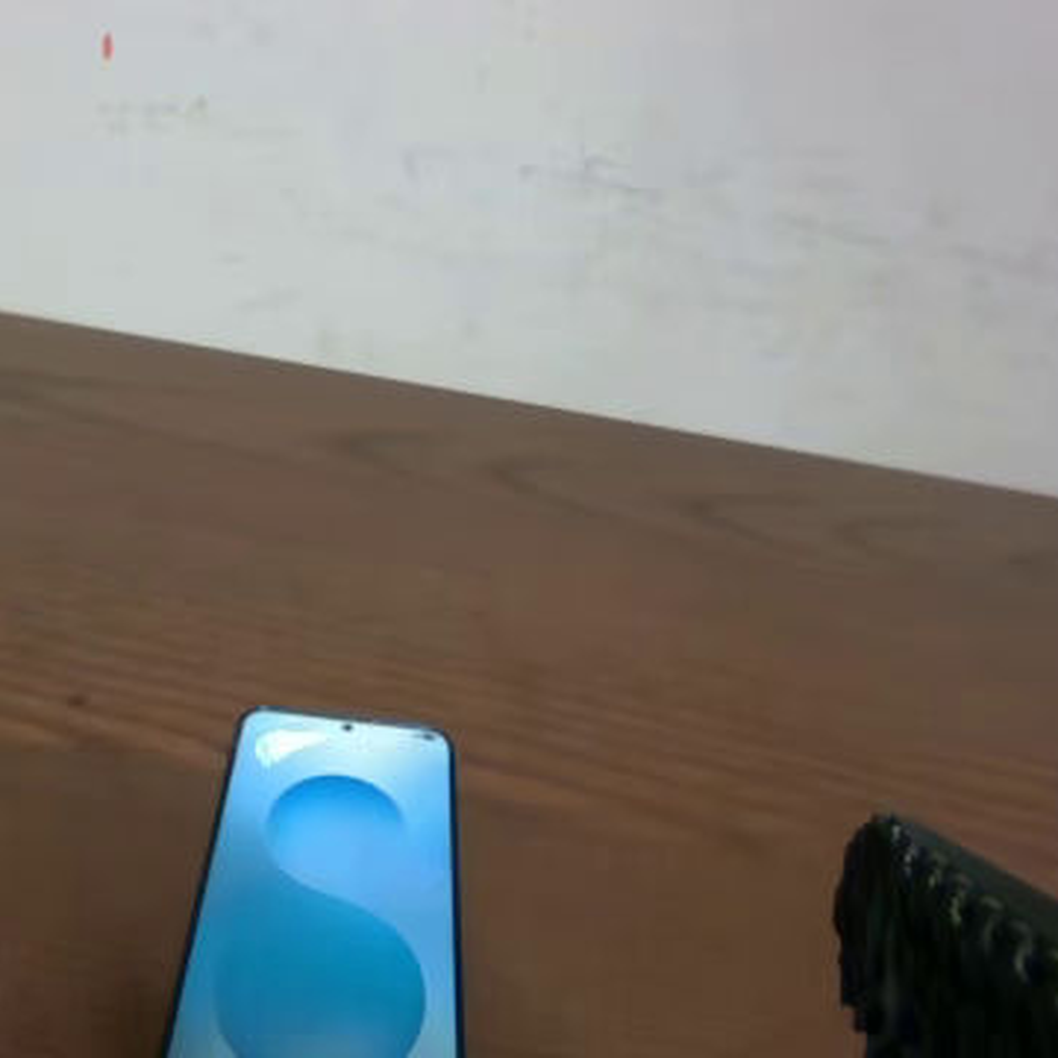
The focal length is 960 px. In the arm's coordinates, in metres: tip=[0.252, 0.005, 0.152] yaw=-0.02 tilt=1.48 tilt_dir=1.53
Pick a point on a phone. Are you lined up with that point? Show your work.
Phone: pixel (327, 903)
Going straight down, the gripper lands: below the picture
Error right in the picture ≈ 0.005 m
Error up in the picture ≈ 0.112 m
Picture right, in the arm's axes = (cos(yaw), sin(yaw)) = (cos(-0.02), sin(-0.02)) = (1.000, -0.020)
Picture up, in the arm's axes = (-sin(yaw), cos(yaw)) = (0.020, 1.000)
Move = error right × picture right + error up × picture up = 0.005 × (1.000, -0.020) + 0.112 × (0.020, 1.000) = (0.007, 0.112) m
New position = tip + move = (0.252, 0.005) + (0.007, 0.112) = (0.259, 0.117) m
Length of the move = √(0.007² + 0.112²) = 0.112 m
Lined up (within 0.02 m)? 0.112 ≥ 0.02, so no
